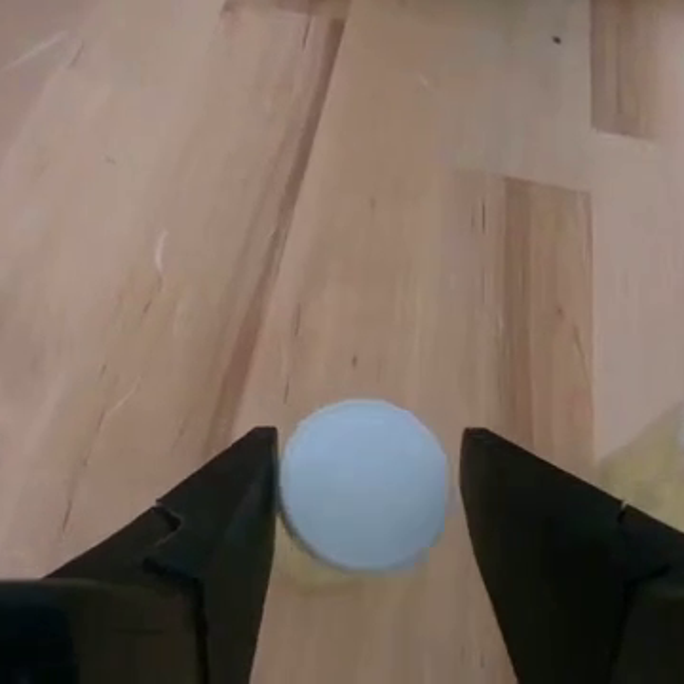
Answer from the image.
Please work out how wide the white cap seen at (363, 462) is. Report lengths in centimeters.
2.5
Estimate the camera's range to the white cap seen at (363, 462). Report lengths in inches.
3.6
